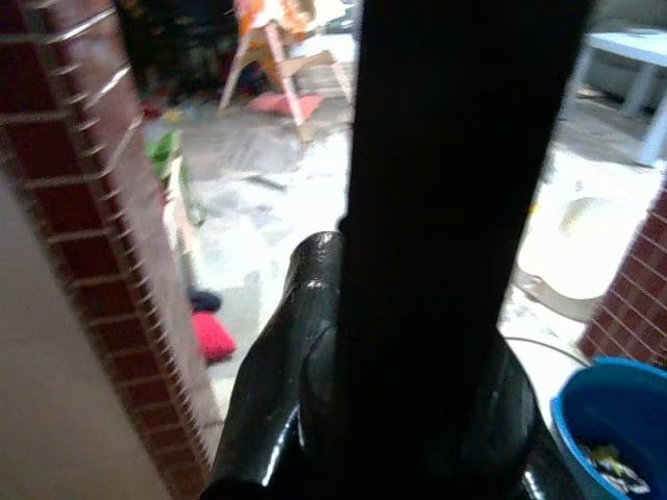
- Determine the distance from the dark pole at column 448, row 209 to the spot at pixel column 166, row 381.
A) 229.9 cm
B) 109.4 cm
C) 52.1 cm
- C
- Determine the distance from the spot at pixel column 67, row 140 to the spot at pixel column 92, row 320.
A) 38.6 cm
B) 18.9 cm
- B
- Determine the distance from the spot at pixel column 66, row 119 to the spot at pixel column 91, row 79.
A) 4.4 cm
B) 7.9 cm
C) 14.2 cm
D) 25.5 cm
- A
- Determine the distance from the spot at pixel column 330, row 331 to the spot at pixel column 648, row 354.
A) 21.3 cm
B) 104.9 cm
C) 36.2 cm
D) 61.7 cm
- B
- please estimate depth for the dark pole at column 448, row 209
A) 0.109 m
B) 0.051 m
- B
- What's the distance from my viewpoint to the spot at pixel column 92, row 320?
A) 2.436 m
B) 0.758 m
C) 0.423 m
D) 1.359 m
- C
